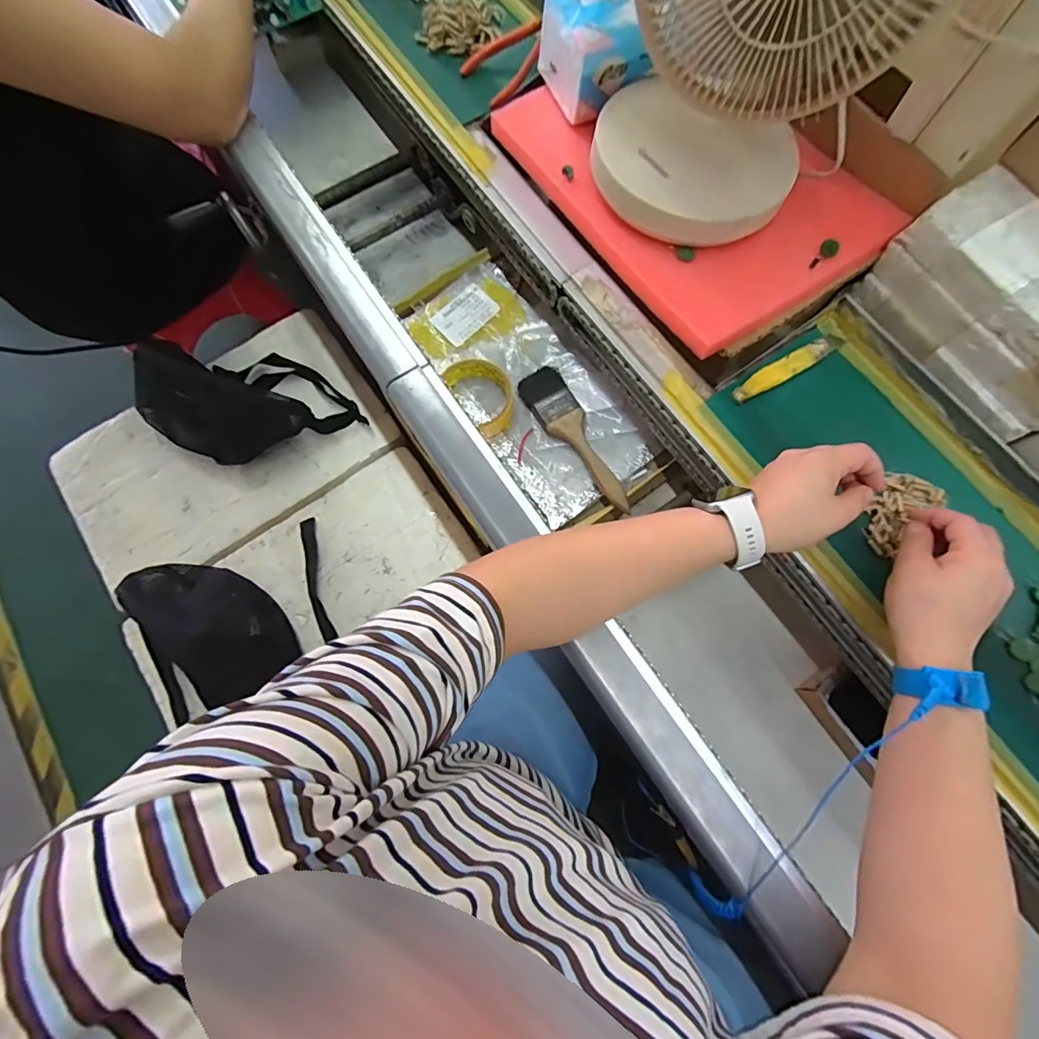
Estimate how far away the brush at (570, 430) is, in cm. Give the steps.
Edge pixels: (529, 374), (630, 513)
Actual size across the line of sight ≈ 19.1 cm
Size in the image = sqrt((630 - 529)^2 + (513 - 374)^2) = 172 px
Focal length ≈ 480 px
Depth = focal length * actual size / size in the image = 480 * 19.1 / 172 = 53.3 cm
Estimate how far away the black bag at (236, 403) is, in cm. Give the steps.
Edge pixels: (134, 393), (368, 423)
Actual size across the line of sight ≈ 32.9 cm
Size in the image = sqrt((368 - 134)^2 + (423 - 393)^2) = 236 px
Depth = focal length * actual size / size in the image = 480 * 32.9 / 236 = 66.9 cm
